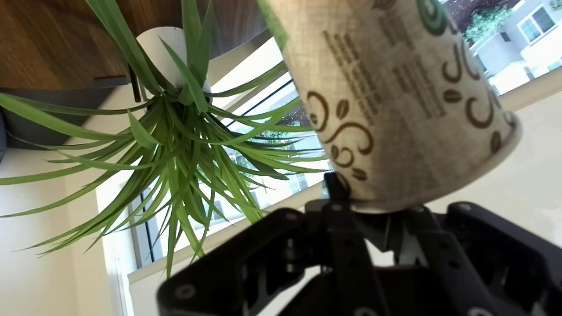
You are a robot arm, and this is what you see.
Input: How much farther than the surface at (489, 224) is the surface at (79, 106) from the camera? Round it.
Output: about 126 cm
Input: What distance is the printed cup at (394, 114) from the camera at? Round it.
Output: about 12 cm
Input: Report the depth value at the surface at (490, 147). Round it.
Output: about 11 cm
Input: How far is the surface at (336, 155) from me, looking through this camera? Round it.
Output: about 13 cm
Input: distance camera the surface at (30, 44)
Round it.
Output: about 45 cm
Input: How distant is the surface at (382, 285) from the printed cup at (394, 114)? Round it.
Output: about 6 cm
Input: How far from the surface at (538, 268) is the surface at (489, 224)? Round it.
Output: about 2 cm
